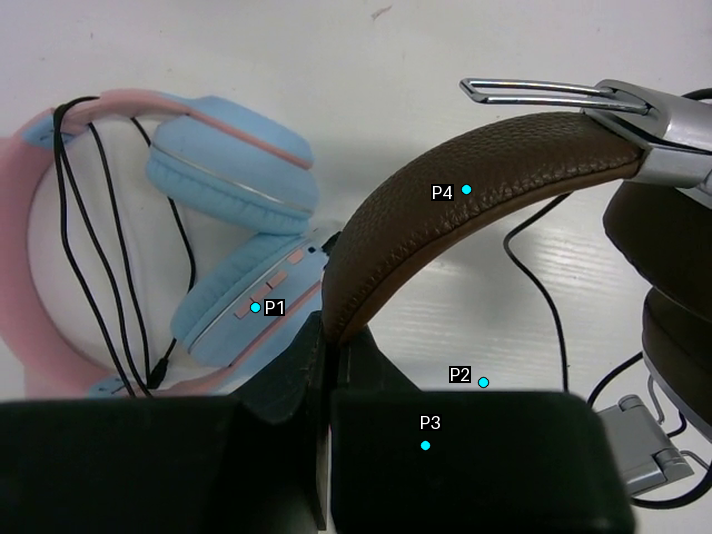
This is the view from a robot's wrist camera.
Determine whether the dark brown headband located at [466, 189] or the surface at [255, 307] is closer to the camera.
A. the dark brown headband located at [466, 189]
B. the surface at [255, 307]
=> A.
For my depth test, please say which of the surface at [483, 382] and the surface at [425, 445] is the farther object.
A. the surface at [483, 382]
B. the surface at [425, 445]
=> A.
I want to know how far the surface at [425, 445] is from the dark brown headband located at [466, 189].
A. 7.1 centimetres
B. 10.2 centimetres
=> A.
